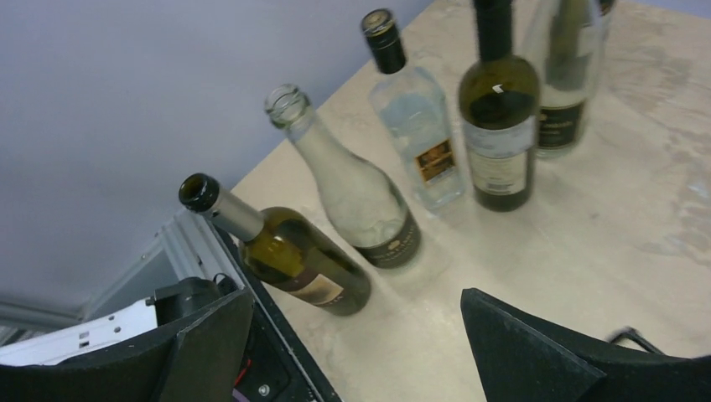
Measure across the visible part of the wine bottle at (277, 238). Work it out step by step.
Actual size ≈ 6.7 cm
Opposite edges: (250, 270), (300, 213)
Size in pixels = √((300 - 250)² + (270 - 213)²) = 76 px
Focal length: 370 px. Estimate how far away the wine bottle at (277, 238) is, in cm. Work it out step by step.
Distance = focal length × actual size / size in pixels = 370 × 6.7 / 76 = 32.6 cm
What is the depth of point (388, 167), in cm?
56.8
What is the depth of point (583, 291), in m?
0.40
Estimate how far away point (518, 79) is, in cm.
30.2
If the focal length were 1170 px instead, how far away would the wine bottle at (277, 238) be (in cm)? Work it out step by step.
Distance = focal length × actual size / size in pixels = 1170 × 6.7 / 76 = 103.1 cm
